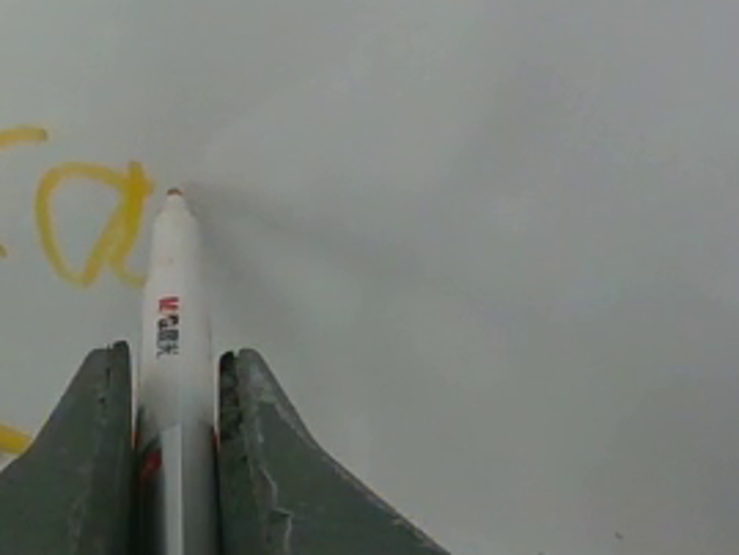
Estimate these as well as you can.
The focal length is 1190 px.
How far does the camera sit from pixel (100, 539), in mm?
89mm
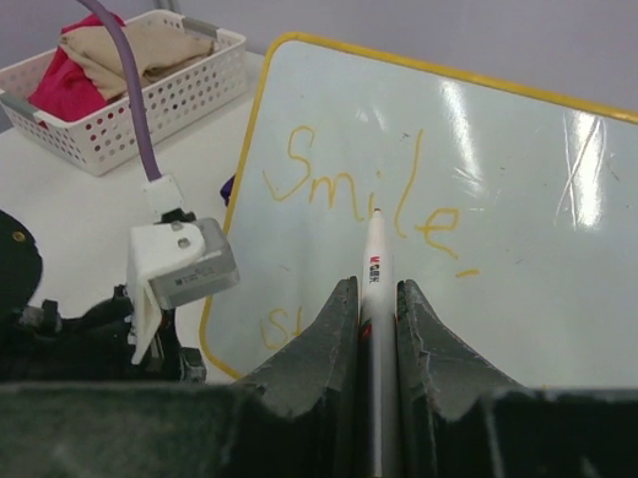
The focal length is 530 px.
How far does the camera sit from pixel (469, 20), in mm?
682mm
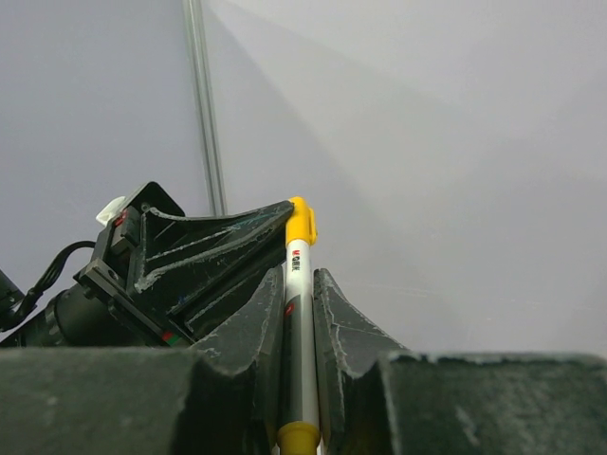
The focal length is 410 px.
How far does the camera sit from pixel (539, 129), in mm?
622mm
